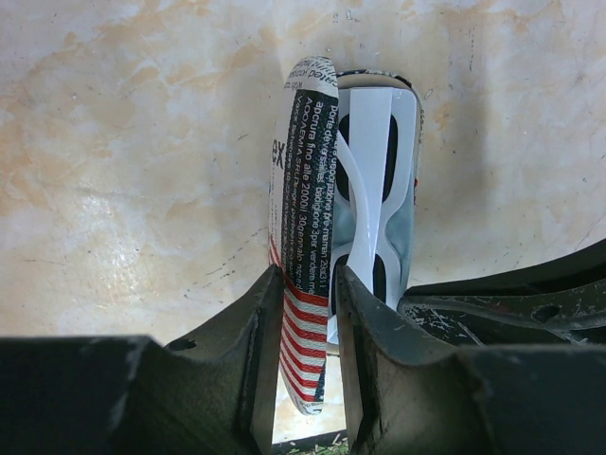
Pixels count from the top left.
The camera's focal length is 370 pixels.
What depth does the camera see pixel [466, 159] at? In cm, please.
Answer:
About 21.6 centimeters.
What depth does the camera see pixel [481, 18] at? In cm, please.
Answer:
About 19.3 centimeters.
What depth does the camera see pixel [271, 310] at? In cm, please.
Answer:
About 10.6 centimeters.
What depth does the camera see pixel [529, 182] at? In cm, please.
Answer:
About 22.5 centimeters.
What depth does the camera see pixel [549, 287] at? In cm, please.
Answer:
About 14.3 centimeters.
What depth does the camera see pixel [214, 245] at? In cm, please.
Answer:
About 21.3 centimeters.
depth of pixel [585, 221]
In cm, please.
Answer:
About 23.7 centimeters.
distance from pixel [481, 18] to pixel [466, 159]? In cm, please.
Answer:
About 7.4 centimeters.
